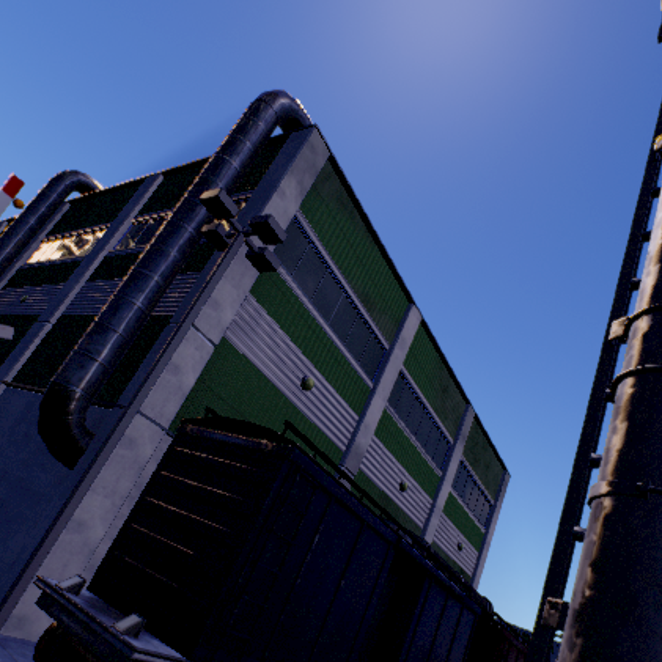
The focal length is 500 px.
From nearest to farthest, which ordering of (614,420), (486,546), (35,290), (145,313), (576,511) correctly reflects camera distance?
(614,420) < (576,511) < (145,313) < (35,290) < (486,546)

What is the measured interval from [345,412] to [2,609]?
1155 centimetres

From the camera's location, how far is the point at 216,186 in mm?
14182

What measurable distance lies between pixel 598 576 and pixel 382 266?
17691mm

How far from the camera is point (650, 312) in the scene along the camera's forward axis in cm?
276

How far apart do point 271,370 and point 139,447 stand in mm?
4696

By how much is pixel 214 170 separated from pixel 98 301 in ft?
20.0

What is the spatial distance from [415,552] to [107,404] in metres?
8.07

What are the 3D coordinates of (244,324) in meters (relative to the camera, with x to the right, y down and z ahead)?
(-2.39, -0.12, 14.00)

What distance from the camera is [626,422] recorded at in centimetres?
246

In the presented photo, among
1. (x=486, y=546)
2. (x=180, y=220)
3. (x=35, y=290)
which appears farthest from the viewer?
(x=486, y=546)

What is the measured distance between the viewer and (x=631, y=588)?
1.97 meters

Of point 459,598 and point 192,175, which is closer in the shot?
point 459,598

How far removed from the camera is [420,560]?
11.3 metres

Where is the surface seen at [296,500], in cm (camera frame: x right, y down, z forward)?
(-58, 285, 811)

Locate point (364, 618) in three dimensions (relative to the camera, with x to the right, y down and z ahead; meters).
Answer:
(0.68, 5.93, 9.70)

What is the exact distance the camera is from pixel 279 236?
12.0 m

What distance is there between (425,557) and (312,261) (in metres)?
9.45

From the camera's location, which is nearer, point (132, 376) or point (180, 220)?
point (132, 376)

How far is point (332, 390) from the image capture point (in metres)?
17.1

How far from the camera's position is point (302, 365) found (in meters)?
15.9

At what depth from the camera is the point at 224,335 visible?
13.4m
